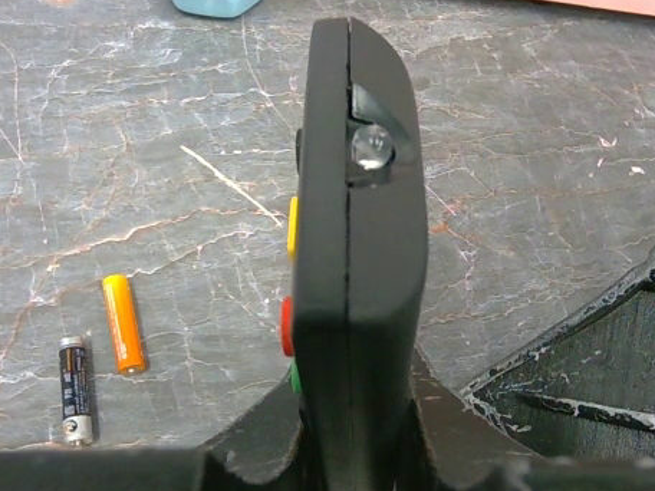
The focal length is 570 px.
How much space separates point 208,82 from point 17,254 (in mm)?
135

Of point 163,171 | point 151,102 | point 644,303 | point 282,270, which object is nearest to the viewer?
point 644,303

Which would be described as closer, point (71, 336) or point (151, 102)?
point (71, 336)

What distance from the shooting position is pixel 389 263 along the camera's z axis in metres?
0.068

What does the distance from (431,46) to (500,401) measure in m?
0.273

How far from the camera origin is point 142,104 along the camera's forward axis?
1.017ft

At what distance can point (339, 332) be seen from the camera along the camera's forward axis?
65 millimetres

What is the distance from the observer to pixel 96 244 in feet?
0.861

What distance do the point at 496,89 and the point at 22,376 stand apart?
290mm

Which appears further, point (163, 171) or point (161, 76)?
point (161, 76)

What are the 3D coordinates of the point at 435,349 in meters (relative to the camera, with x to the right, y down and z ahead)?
(0.049, 0.047, 0.247)

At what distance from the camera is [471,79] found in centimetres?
34.4

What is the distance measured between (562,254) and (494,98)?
0.111 metres

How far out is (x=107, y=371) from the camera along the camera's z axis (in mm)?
232

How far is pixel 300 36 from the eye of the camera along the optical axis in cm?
35.0

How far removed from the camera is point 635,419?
0.400ft

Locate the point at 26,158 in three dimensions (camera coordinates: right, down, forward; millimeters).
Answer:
(-144, -41, 285)

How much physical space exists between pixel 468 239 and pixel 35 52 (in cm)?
25.4

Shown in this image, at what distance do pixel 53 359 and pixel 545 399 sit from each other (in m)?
0.191

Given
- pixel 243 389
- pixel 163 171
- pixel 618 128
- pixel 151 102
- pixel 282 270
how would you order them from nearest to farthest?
pixel 243 389
pixel 282 270
pixel 163 171
pixel 151 102
pixel 618 128

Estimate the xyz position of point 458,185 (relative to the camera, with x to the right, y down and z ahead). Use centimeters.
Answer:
(7.0, -3.2, 29.9)

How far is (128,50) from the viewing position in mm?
330

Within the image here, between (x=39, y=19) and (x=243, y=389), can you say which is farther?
(x=39, y=19)
